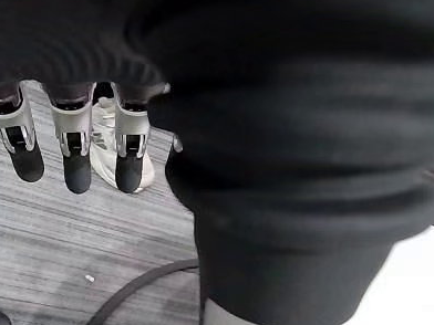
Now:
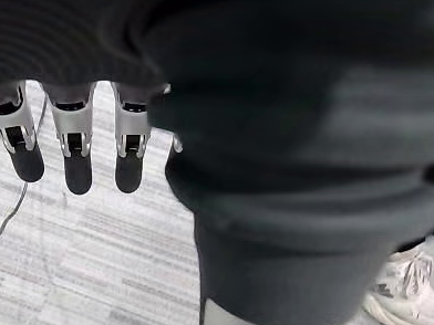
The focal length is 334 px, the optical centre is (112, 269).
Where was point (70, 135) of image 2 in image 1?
on the gripper
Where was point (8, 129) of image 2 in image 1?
on the gripper
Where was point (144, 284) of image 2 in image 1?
out of view
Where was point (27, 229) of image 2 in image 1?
out of view
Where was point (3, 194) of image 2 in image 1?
out of view
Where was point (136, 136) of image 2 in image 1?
on the gripper
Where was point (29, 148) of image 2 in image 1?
on the gripper
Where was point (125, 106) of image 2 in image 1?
on the gripper
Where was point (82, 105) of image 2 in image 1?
on the gripper
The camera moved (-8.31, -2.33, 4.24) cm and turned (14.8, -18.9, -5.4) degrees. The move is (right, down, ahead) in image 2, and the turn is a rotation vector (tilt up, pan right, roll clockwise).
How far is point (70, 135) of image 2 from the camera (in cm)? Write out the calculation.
Same point in image 1: it moves with the camera, so can't triangulate
Depth by eye ≈ 15.9 cm
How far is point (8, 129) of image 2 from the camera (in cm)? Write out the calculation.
Same point in image 1: it moves with the camera, so can't triangulate
Depth by eye ≈ 14.0 cm
